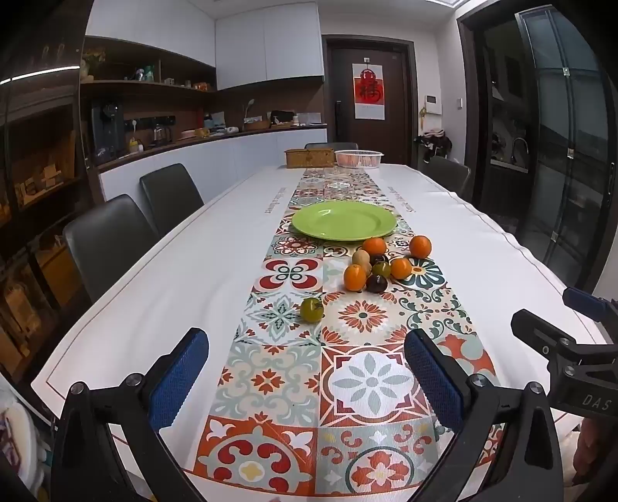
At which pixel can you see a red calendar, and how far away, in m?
[367, 91], 2.038 m

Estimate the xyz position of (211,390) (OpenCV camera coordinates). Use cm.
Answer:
(-9.4, 12.6, 19.6)

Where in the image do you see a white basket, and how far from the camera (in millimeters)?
[359,158], 1128 millimeters

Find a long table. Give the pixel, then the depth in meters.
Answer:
(162, 293), 0.335 meters

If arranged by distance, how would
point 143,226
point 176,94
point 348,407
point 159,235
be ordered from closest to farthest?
1. point 348,407
2. point 143,226
3. point 159,235
4. point 176,94

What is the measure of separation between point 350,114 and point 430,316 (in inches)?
102.01

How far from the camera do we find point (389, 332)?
0.821 feet

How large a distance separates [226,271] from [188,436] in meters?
0.27

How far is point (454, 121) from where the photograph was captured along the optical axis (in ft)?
5.48

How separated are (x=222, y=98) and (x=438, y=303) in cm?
271.5

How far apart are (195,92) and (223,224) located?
195.6 cm

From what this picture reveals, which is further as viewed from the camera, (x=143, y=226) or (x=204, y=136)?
(x=204, y=136)

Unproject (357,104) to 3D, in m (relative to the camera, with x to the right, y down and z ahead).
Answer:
(0.555, -1.723, 2.129)

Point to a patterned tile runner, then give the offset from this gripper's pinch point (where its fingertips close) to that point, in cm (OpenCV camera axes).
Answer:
[278, 386], offset (-2.6, 8.2, 7.1)

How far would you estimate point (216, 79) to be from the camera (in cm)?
166.3

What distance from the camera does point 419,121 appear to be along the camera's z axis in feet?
6.55

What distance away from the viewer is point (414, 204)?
2.061 feet

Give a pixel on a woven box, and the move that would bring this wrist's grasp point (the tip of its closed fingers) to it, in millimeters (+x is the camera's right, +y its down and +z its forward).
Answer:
(309, 157), offset (17, -591, 1043)

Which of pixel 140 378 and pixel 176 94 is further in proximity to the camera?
pixel 176 94

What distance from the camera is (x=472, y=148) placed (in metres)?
1.52

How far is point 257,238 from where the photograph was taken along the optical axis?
1.578 feet

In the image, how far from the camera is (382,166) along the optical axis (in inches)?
47.49
